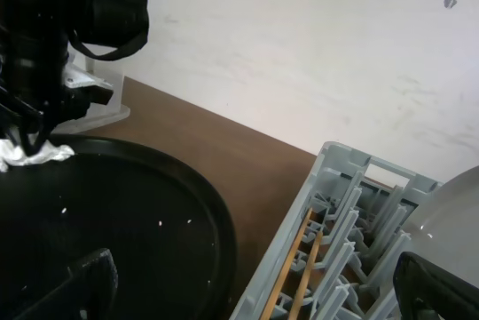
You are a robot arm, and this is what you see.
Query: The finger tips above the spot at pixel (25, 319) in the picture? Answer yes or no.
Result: yes
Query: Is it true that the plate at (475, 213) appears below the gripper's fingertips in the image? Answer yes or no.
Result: no
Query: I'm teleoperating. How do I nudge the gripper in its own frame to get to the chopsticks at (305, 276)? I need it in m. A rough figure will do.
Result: right 0.06 m; down 0.17 m; forward 0.15 m
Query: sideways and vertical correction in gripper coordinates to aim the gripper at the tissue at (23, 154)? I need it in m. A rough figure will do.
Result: left 0.28 m; down 0.07 m
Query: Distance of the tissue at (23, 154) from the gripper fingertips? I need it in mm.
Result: ~378 mm
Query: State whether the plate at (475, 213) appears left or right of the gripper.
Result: right
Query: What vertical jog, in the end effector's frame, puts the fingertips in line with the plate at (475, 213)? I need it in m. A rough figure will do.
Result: down 0.10 m
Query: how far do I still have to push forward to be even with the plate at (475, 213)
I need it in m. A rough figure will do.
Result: ~0.17 m
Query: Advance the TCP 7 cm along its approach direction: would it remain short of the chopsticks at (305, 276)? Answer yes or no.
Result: yes
